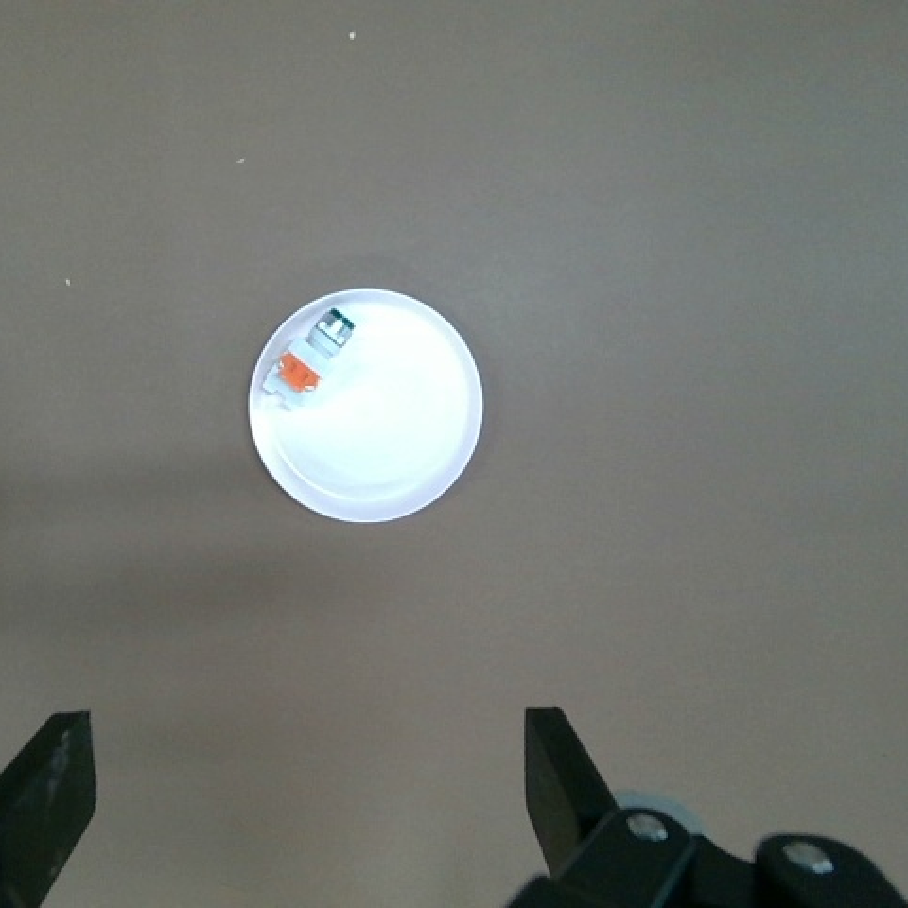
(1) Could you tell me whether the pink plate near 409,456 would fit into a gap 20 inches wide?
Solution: yes
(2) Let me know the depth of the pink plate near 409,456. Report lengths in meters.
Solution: About 0.595 meters.
